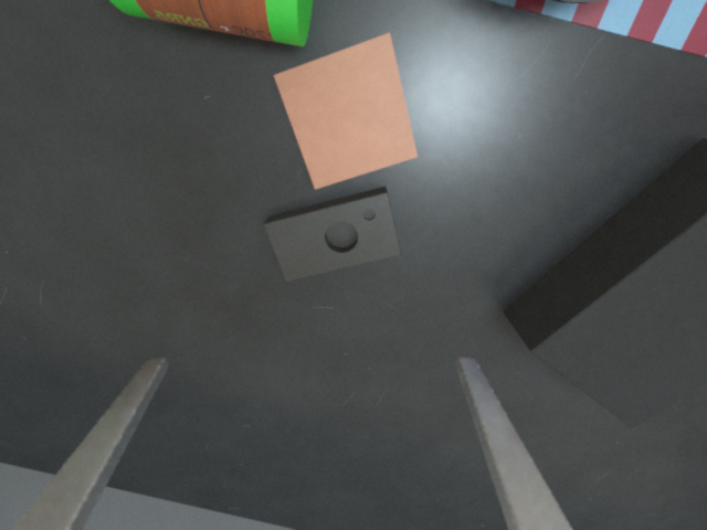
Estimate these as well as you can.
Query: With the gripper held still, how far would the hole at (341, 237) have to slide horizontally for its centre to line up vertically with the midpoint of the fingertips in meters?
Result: 0.02 m
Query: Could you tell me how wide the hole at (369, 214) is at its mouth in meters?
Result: 0.01 m
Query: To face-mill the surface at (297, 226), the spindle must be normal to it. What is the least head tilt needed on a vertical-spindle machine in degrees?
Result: 0°
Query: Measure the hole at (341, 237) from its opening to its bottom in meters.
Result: 0.01 m
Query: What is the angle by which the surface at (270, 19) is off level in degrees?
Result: 51°
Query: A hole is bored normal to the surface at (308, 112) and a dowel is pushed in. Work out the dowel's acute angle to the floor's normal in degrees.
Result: 0°
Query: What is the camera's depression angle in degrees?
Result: 64°
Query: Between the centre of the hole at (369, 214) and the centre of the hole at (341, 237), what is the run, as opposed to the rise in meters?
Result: 0.03 m
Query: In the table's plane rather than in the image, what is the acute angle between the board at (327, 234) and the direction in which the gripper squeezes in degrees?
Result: 15°
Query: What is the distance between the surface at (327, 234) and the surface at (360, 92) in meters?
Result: 0.10 m
